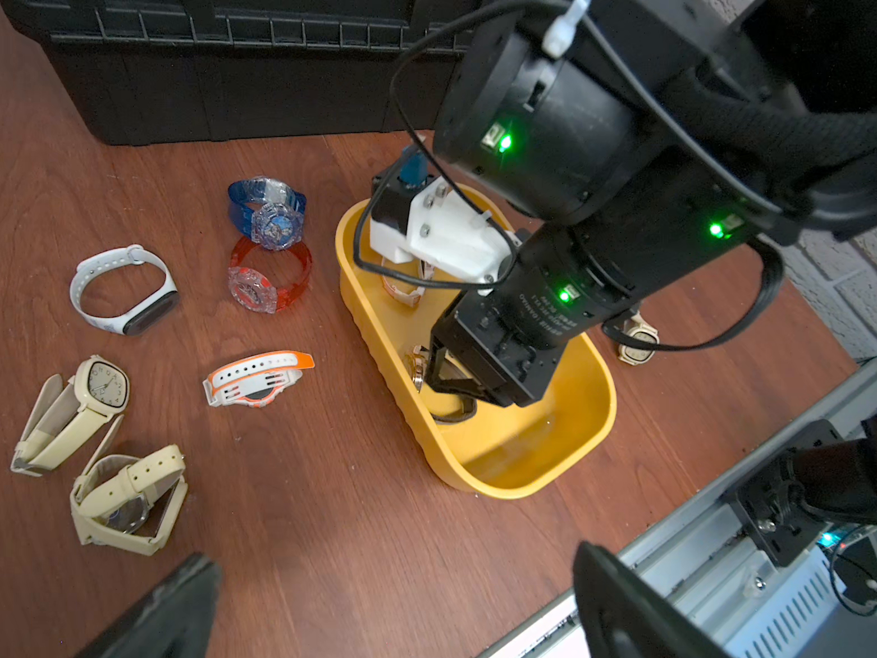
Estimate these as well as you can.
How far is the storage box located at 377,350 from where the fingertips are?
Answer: 20.3 centimeters
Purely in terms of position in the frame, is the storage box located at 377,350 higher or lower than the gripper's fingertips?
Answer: higher
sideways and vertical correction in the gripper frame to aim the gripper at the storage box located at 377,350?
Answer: left by 1.9 centimeters, down by 5.0 centimeters
